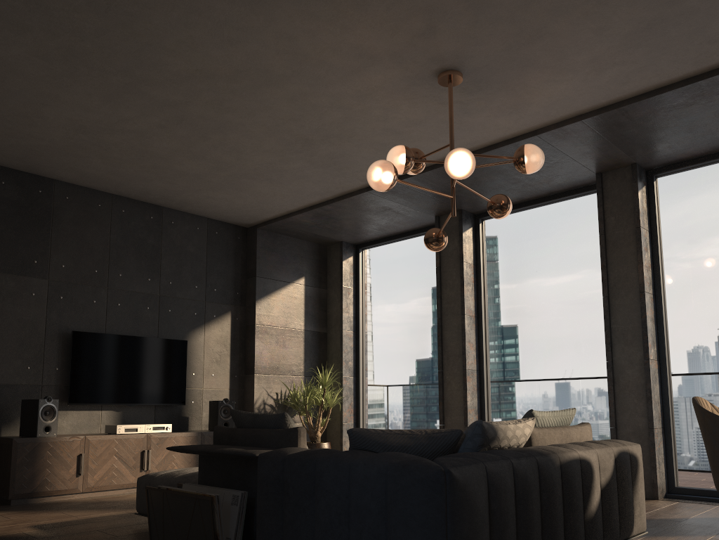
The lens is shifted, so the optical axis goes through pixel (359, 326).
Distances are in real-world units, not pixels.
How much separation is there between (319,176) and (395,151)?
2164mm

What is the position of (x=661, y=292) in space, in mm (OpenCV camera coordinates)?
(2766, -318, 5674)

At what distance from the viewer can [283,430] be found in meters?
3.24

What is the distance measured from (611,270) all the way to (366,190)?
8.29 feet

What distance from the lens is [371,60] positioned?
13.4ft

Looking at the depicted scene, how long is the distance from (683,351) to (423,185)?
2.87 metres

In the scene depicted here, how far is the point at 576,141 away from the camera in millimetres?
5234

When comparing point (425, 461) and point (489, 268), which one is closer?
point (425, 461)

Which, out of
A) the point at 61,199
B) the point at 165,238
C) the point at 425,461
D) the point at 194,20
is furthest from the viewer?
the point at 165,238

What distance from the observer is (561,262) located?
6.42 metres

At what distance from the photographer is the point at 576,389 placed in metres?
6.19

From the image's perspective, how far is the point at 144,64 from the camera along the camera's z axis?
4120 mm

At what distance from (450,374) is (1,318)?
452 cm

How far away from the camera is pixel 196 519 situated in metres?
3.18

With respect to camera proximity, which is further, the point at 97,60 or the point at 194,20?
the point at 97,60

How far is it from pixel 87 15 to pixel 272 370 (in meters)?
4.71

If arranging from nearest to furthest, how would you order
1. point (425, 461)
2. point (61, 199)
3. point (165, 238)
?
point (425, 461) → point (61, 199) → point (165, 238)

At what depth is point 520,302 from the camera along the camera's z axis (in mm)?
6706

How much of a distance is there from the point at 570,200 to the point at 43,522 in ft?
18.2

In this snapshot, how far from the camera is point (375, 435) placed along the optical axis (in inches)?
108

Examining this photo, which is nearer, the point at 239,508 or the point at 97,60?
the point at 239,508

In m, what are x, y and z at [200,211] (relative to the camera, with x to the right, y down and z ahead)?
(-1.85, -1.33, 7.20)

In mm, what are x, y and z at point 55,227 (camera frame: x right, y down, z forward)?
(-3000, -979, 6112)
